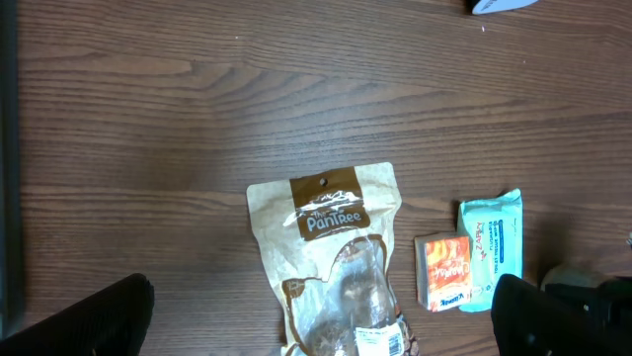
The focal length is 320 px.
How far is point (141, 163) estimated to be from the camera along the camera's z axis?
0.297 m

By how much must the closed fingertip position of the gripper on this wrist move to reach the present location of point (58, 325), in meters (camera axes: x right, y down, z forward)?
(-0.050, -0.004, -0.032)

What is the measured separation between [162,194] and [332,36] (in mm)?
228

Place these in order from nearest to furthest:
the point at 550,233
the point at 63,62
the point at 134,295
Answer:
the point at 134,295, the point at 63,62, the point at 550,233

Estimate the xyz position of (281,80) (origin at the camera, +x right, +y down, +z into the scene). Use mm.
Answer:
(-35, -97, 318)

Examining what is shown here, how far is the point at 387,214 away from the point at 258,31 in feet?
0.727

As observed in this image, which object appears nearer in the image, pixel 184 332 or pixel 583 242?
pixel 184 332

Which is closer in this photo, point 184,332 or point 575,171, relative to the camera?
point 184,332

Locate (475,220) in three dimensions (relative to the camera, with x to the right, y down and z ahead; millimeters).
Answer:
(170, 44, 343)

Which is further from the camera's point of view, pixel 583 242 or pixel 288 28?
pixel 583 242

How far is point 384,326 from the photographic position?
316mm

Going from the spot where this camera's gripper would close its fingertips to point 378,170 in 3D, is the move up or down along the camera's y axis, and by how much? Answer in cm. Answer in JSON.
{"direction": "up", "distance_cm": 4.2}

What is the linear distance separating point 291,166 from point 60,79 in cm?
21.9

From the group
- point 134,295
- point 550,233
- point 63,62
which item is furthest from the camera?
point 550,233

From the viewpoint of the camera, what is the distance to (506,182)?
374 millimetres

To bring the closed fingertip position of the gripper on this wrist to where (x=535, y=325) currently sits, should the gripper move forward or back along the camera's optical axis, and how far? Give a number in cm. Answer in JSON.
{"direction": "back", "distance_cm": 2.5}

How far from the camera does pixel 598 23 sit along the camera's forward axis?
0.390m

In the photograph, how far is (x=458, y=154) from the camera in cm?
36.1

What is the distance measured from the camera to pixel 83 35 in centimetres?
28.3

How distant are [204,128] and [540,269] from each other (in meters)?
0.422

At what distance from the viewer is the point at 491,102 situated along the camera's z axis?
36.6 cm

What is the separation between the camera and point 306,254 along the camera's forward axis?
30.6 cm

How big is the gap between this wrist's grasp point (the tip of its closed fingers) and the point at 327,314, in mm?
252

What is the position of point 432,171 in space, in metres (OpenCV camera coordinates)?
(0.127, -0.008, 0.355)

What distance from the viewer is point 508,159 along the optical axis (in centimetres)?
37.3

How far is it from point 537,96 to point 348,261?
0.299 meters

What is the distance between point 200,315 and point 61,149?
0.199m
